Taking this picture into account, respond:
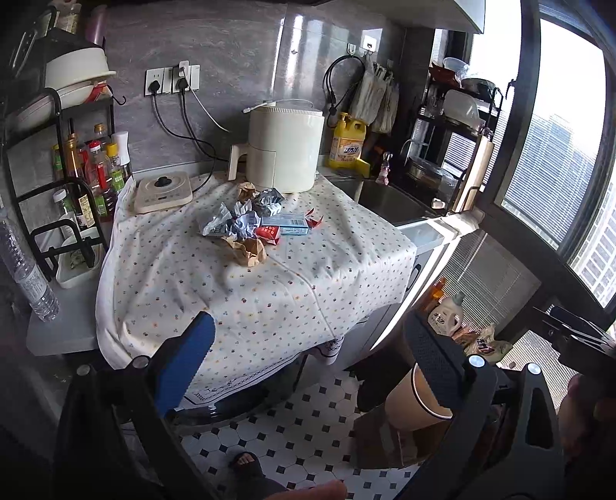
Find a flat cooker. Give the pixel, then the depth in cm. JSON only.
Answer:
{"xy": [164, 192], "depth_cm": 56.4}

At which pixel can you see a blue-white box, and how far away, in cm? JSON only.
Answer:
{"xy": [287, 225], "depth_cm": 51.6}

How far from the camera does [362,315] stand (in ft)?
1.87

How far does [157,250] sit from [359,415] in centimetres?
118.1

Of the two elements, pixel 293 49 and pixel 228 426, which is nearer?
pixel 293 49

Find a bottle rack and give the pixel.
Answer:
(55, 188)

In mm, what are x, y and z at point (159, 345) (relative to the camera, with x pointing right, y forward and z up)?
(-235, 298, -156)

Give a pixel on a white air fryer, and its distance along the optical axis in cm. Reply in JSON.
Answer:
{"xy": [285, 148], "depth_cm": 59.1}

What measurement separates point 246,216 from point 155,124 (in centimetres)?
49.5

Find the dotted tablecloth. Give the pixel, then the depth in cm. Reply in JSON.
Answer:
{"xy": [270, 292], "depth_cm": 38.8}

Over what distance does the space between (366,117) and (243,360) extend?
36.93 inches

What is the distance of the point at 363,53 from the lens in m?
0.71

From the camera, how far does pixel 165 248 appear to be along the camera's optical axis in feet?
1.40

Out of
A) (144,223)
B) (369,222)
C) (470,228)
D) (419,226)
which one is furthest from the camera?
(470,228)

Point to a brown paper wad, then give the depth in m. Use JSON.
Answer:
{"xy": [250, 250], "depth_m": 0.429}

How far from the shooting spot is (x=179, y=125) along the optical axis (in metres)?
0.61

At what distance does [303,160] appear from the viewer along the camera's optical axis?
63.8 centimetres

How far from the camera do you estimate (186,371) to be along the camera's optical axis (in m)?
0.08

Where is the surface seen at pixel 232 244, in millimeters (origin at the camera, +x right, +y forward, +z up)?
(-128, 394, 5)

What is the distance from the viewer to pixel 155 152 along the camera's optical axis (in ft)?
2.02

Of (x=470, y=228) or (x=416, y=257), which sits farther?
(x=470, y=228)

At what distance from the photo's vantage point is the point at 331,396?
3.457ft

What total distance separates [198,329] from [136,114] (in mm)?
766
